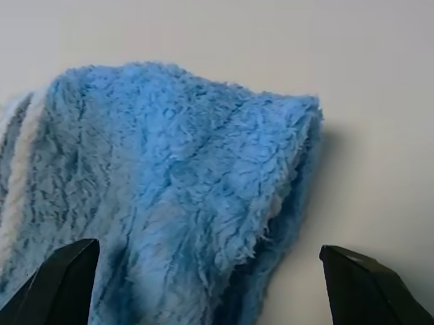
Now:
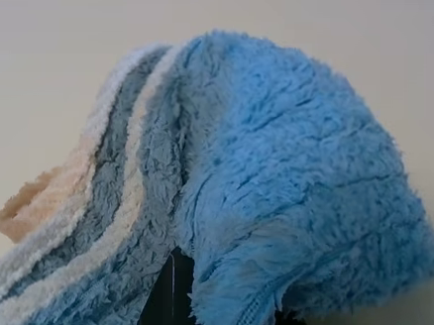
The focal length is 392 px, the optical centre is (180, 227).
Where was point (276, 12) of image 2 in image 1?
out of view
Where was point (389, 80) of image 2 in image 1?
out of view
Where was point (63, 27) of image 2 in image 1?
out of view
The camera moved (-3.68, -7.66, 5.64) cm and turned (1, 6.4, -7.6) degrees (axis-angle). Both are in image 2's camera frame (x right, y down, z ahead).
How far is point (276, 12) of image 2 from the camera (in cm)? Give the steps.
Same point in image 1: out of view, so can't triangulate
Estimated depth ≈ 15.9 cm
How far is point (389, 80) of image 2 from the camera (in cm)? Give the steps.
Same point in image 1: out of view, so can't triangulate
Estimated depth ≈ 14.1 cm
